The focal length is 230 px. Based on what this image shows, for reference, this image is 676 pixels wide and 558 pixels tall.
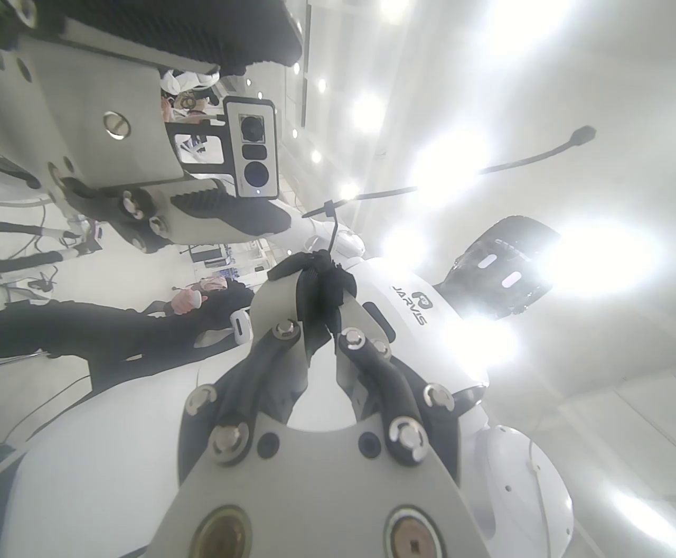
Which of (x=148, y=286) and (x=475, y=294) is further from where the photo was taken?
(x=148, y=286)

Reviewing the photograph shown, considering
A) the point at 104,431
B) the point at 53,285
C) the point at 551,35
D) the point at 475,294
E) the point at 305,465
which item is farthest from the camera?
the point at 551,35

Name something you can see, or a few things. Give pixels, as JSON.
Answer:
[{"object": "strap", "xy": [402, 189]}]

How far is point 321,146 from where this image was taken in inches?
211.75

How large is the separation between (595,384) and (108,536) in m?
4.763

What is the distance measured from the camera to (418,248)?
4.328 metres

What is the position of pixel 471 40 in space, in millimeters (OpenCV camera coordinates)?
(1885, -3041, 3033)

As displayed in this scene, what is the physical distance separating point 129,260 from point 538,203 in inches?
190.99

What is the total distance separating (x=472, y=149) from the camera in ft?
11.092

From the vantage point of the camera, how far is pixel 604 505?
3201 millimetres

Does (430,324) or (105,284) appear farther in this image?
(105,284)

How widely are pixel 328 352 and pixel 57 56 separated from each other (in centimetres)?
34.1

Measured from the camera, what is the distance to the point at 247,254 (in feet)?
20.235

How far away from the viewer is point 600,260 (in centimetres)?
270.1

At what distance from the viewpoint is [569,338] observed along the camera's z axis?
10.111 ft

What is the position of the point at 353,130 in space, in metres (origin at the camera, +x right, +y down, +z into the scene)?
(0.553, -2.894, 4.657)

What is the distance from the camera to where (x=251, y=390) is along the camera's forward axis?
7.1 cm

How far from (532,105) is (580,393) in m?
3.765
